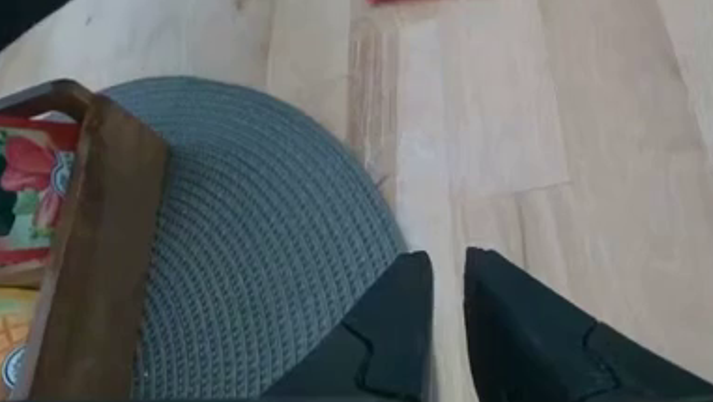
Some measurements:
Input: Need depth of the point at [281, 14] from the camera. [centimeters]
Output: Roughly 33.6 centimeters.
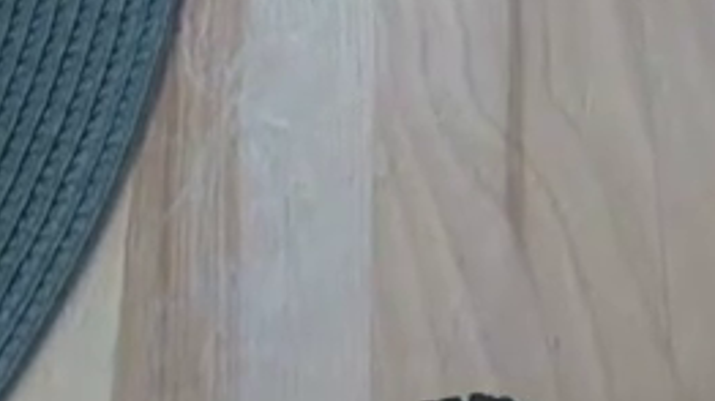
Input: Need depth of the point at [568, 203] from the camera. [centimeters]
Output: Roughly 15.6 centimeters.
